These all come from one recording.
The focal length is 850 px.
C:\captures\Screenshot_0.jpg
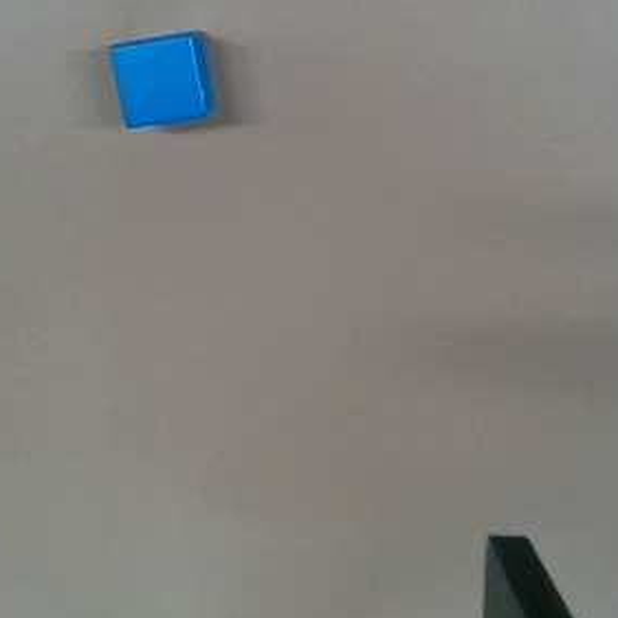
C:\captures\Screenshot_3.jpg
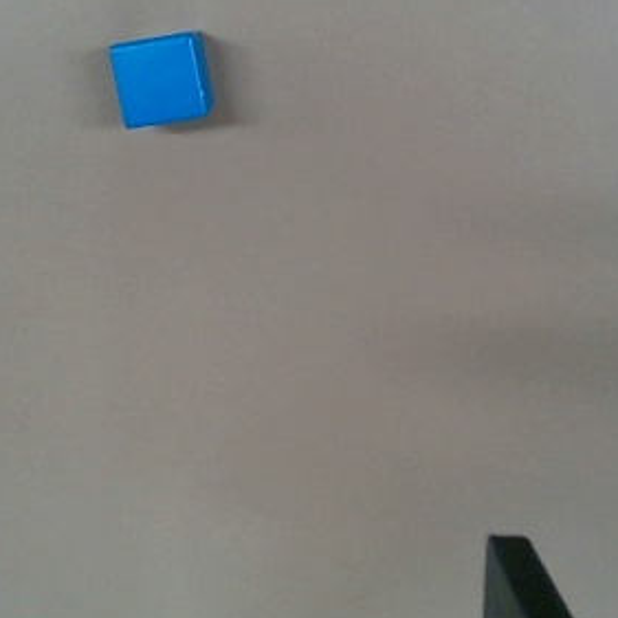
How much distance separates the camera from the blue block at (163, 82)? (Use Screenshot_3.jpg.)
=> 494 mm.
